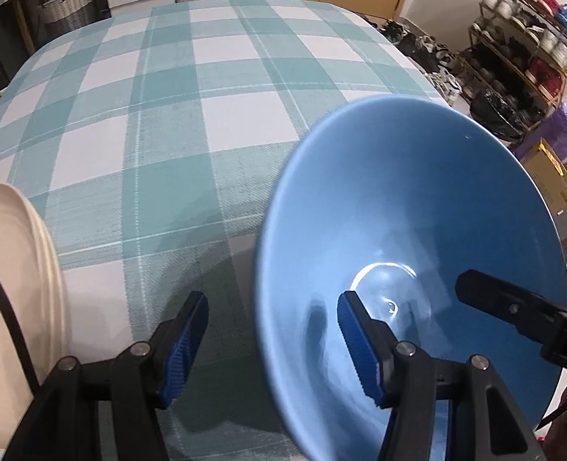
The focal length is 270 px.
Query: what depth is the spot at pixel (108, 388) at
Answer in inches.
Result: ~2.3 in
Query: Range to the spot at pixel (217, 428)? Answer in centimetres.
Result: ~12.4 cm
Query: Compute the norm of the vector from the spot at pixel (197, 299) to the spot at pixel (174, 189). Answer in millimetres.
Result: ~106 mm
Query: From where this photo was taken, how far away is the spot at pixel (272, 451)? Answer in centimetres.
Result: ~12.2 cm
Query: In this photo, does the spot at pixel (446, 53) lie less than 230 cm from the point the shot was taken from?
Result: yes
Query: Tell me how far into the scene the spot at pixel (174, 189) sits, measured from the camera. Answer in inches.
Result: ~7.3 in
